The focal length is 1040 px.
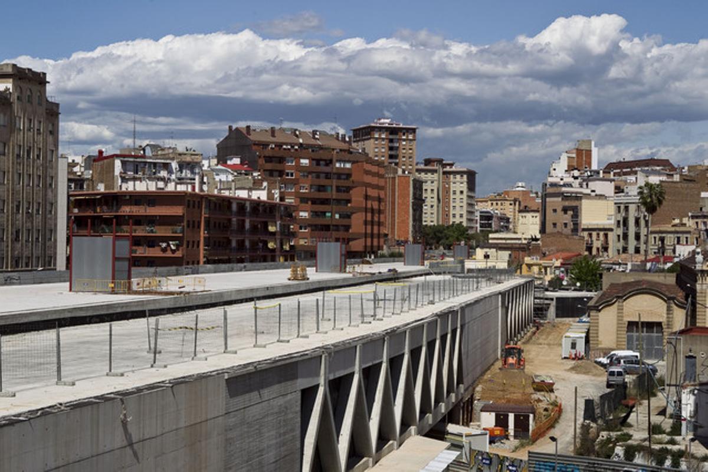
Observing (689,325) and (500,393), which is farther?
(689,325)

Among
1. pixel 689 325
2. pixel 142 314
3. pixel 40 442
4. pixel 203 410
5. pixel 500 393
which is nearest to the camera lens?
pixel 40 442

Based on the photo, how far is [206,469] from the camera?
2341 centimetres

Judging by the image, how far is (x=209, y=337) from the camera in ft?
98.3

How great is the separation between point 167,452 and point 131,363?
11.4ft

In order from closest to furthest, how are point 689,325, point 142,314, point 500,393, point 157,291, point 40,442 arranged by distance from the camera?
point 40,442 → point 142,314 → point 157,291 → point 500,393 → point 689,325

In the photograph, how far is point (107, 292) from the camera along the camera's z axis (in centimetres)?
4700

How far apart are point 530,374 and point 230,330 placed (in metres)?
36.5

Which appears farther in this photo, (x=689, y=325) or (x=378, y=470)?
(x=689, y=325)

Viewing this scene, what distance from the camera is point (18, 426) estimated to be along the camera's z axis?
58.4 feet

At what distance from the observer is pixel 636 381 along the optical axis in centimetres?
5762

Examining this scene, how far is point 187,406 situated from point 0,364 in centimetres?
408

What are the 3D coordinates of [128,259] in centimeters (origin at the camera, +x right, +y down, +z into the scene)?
(-1054, 112, 4847)

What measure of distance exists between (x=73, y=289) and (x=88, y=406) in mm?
28732

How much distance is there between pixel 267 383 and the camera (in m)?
26.2

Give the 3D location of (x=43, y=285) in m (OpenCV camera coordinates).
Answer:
(-15.63, 2.51, 52.22)

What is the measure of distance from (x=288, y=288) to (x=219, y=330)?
29.3 metres

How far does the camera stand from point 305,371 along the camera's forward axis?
28.5m

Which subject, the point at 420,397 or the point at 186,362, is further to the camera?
the point at 420,397

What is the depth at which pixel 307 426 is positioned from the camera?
29.1 m

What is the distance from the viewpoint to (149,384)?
21.7 meters

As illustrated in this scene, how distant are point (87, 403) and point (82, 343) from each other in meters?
8.89

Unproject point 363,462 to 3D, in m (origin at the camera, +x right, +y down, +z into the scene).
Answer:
(0.30, 7.40, 33.84)
